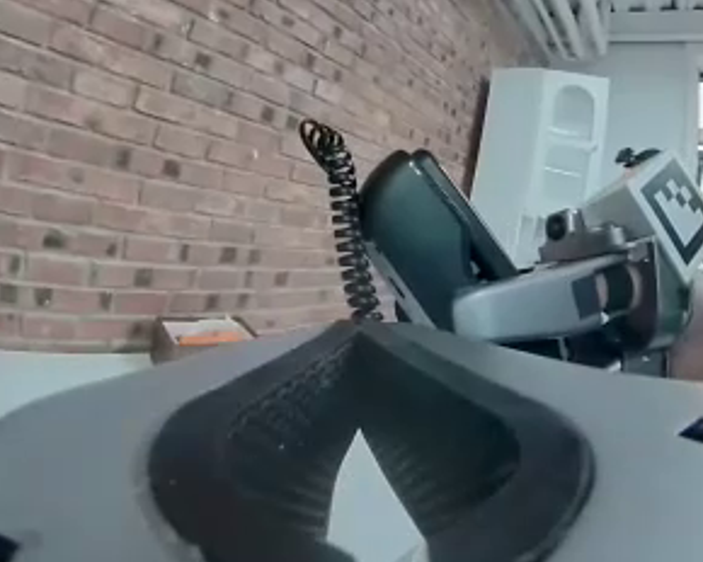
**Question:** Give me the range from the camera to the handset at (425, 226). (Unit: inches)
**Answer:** 7.2

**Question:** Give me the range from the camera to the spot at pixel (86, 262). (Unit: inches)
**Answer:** 25.3

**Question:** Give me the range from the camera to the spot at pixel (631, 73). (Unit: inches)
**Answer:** 76.4

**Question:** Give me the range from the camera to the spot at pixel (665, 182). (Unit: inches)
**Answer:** 6.8

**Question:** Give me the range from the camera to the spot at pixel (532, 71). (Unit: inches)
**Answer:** 53.7

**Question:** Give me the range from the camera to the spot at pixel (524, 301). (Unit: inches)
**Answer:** 6.7

